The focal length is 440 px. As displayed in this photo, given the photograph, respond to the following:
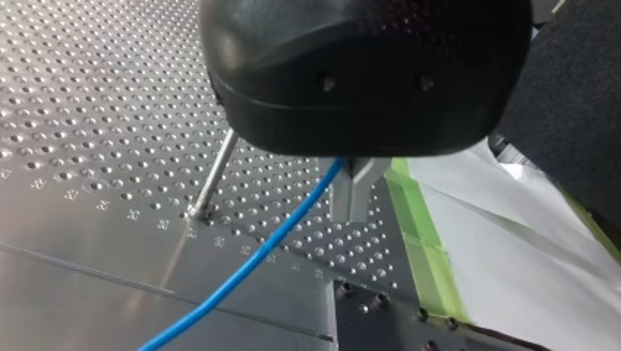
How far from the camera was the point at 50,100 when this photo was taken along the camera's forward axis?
0.35m

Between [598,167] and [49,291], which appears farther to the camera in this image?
[598,167]

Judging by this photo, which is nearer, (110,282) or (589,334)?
(110,282)

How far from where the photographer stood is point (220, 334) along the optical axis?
0.860 ft

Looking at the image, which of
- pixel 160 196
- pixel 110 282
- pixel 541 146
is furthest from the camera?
pixel 541 146

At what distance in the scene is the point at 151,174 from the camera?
33.9 centimetres

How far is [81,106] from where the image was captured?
0.36 metres

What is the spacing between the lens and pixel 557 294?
1.664 feet

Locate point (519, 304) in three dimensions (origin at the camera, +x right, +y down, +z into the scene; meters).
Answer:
(0.204, 0.116, 0.448)

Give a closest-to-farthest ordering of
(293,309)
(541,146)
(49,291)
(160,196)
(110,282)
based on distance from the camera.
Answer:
(49,291) → (110,282) → (293,309) → (160,196) → (541,146)

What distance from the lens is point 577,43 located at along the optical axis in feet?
2.59

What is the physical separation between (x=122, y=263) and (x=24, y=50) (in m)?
0.24

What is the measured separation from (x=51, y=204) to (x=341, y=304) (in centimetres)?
20.1

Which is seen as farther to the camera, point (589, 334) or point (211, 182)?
point (589, 334)

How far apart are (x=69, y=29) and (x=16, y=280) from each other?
305 mm

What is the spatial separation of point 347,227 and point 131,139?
19.8 centimetres

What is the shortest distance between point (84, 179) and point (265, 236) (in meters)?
0.13

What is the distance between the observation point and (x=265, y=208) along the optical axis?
0.37m

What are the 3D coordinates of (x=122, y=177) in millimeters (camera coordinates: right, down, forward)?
(-139, -8, 321)

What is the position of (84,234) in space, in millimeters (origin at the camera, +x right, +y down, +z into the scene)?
(-140, 27, 270)

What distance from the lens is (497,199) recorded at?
0.64m

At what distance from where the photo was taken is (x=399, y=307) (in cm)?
35.4

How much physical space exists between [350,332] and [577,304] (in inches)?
13.71
